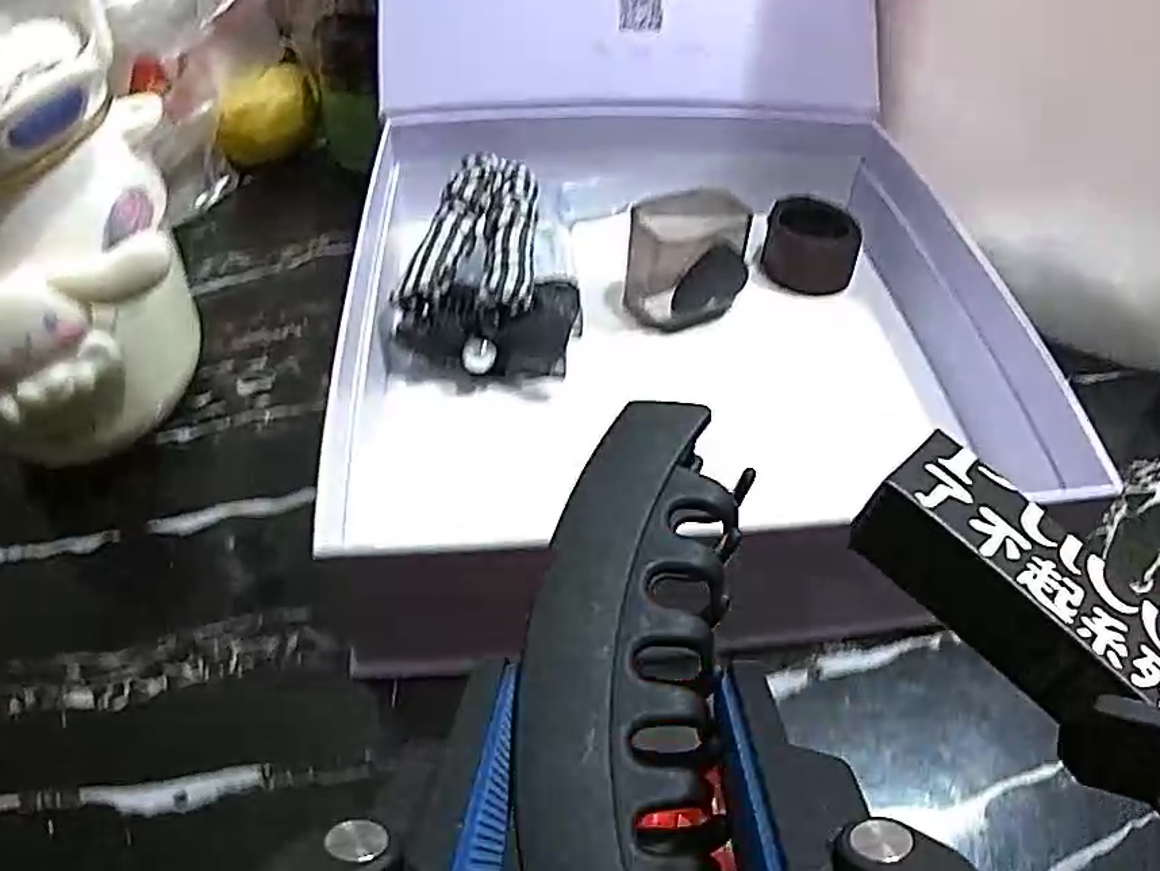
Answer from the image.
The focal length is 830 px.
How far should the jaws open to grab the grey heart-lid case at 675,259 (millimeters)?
46mm
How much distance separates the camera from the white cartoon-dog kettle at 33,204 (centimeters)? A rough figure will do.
19cm
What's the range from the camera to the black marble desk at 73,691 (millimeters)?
210mm
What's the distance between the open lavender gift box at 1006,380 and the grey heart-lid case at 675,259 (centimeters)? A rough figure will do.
13cm
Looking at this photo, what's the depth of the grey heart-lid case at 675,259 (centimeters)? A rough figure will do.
29cm
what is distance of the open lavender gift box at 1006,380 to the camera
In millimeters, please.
266mm
